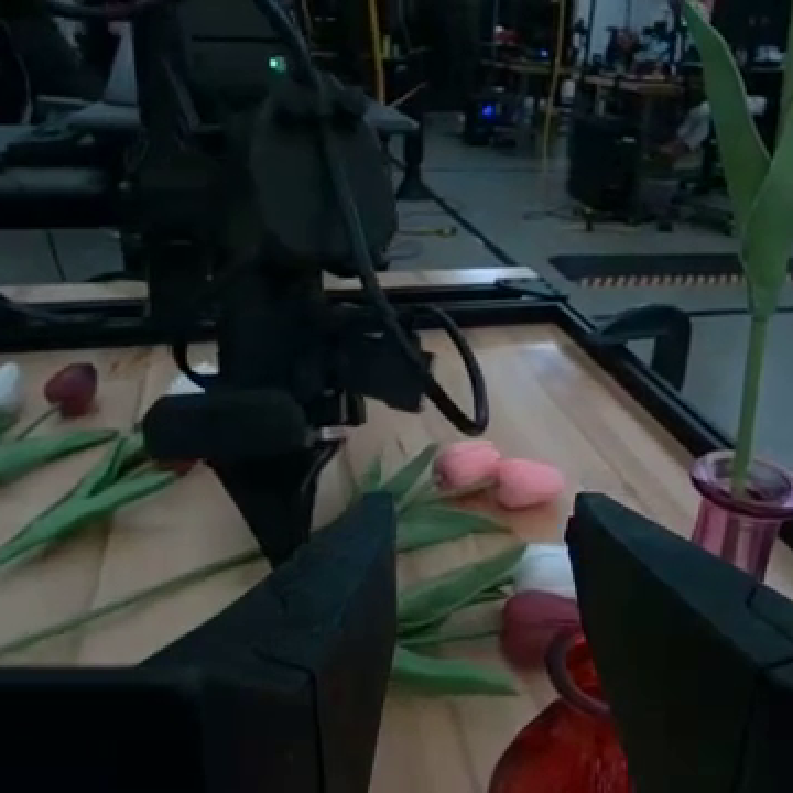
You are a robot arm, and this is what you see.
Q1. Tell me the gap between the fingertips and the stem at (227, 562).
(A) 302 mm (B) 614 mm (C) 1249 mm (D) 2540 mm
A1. A

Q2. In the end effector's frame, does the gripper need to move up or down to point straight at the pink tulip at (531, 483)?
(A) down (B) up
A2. A

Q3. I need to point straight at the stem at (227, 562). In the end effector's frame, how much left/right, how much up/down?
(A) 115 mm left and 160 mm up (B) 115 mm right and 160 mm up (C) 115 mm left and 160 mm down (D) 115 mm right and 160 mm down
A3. C

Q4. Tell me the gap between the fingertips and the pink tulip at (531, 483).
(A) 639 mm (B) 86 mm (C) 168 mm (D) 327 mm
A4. D

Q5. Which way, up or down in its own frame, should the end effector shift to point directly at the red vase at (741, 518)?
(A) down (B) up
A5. A

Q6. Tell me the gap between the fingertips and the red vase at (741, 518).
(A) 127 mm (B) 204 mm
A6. A

